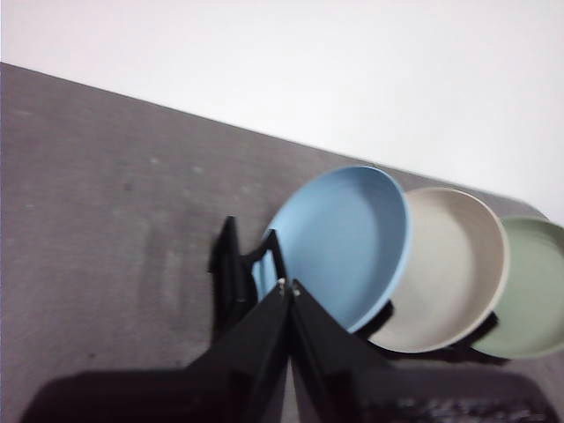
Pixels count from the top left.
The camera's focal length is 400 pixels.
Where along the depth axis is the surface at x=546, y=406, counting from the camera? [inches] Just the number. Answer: 2.1
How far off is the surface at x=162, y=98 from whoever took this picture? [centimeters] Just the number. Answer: 74.5
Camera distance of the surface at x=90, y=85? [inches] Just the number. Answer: 27.8
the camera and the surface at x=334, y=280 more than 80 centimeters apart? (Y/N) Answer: N
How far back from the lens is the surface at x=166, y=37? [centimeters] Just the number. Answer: 68.3
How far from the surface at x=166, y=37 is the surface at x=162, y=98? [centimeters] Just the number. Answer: 10.8
